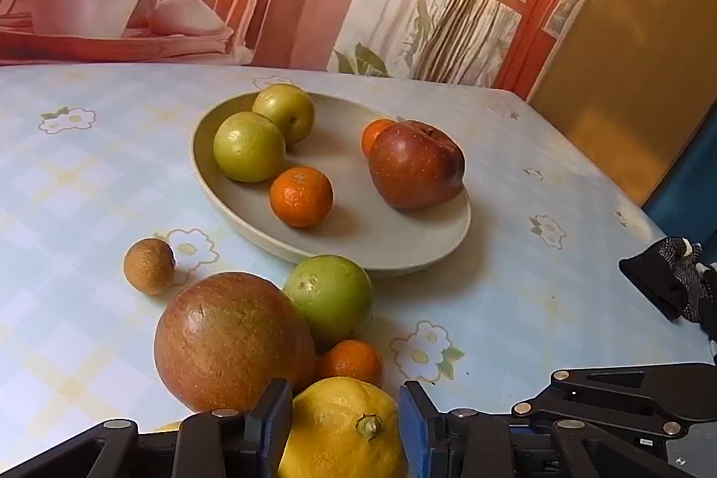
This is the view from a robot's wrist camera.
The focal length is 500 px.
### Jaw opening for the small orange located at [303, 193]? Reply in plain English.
Looks like 37 mm.

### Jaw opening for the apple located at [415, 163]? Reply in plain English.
Looks like 64 mm.

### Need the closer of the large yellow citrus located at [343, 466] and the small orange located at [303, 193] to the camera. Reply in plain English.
the large yellow citrus

